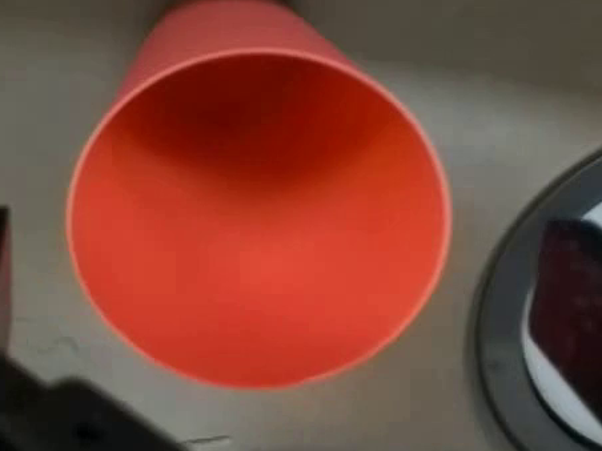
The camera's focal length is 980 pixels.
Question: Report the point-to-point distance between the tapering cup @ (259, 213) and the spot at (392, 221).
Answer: Around 6.2 centimetres

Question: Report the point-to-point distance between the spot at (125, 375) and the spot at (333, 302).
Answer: Around 18.8 centimetres

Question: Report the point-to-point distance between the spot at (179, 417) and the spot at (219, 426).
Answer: Around 1.8 centimetres

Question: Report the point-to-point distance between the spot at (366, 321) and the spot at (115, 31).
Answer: Around 16.9 centimetres

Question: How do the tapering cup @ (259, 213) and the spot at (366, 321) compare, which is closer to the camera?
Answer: The spot at (366, 321)

